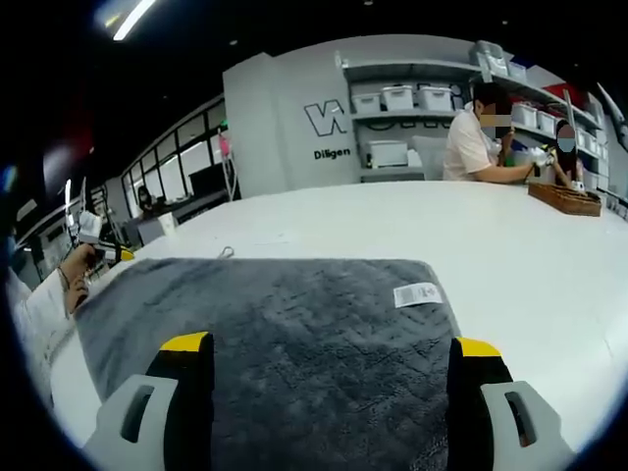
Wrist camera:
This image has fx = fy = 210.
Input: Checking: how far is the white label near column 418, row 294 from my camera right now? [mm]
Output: Approx. 198 millimeters
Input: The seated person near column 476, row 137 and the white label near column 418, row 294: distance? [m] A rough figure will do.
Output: Approx. 0.98 meters
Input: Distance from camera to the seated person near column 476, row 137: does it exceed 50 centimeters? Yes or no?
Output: Yes
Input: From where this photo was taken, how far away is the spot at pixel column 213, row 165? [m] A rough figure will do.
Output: Approx. 3.22 meters
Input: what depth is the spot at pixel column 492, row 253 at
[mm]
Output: Approx. 237 millimeters
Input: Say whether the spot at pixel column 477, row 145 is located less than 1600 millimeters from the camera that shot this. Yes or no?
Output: Yes
